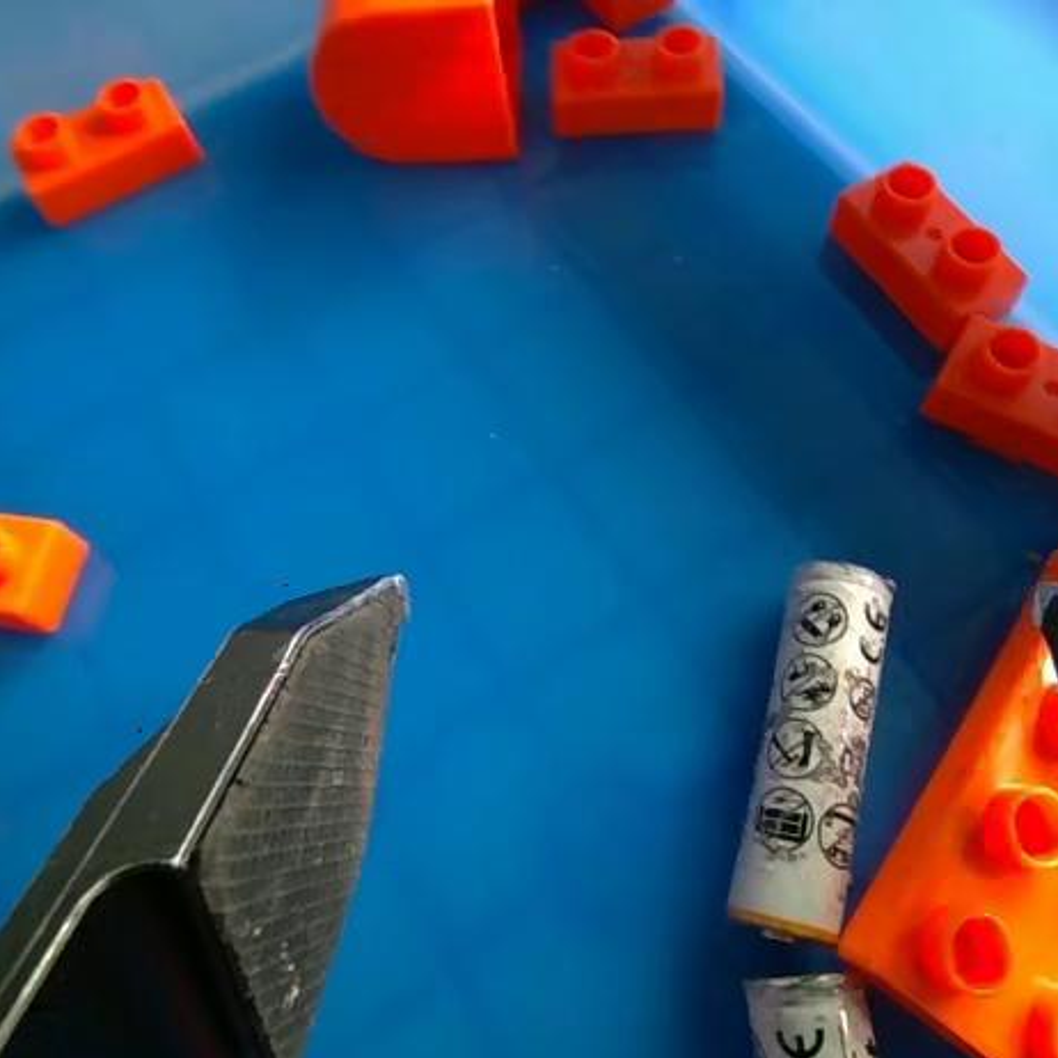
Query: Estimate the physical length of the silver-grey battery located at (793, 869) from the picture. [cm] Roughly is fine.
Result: 5 cm
